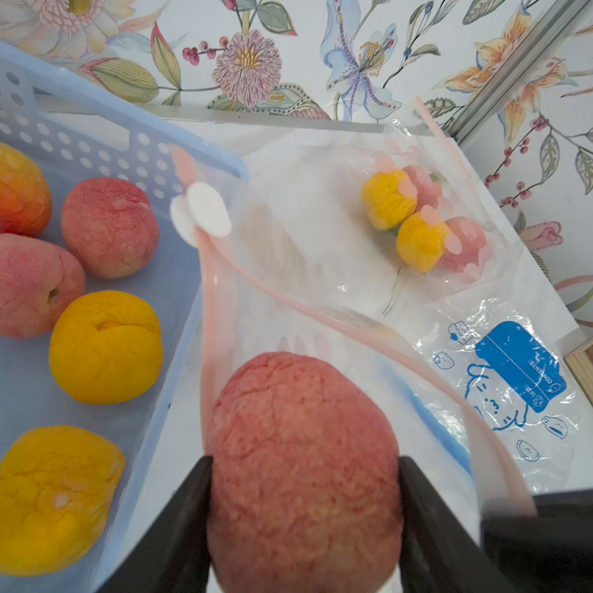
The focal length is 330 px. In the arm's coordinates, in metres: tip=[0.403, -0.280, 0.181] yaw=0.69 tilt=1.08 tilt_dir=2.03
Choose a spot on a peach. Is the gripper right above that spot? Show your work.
Peach: pixel (299, 401)
Spot straight below the gripper: (306, 477)
Gap right in the image ≈ -0.011 m
Gap up in the image ≈ 0.013 m
Image right, in the arm's axes = (cos(yaw), sin(yaw)) = (cos(0.69), sin(0.69)) = (0.771, 0.637)
Image up, in the arm's axes = (-sin(yaw), cos(yaw)) = (-0.637, 0.771)
Move = gap right * image right + gap up * image up = -0.011 * (0.771, 0.637) + 0.013 * (-0.637, 0.771) = (-0.017, 0.003) m
New position = tip + move = (0.403, -0.280) + (-0.017, 0.003) = (0.386, -0.277) m
Length of the move = sqrt((-0.017)^2 + 0.003^2) = 0.017 m
Lined up (within 0.02 m)? 0.017 < 0.02, so yes
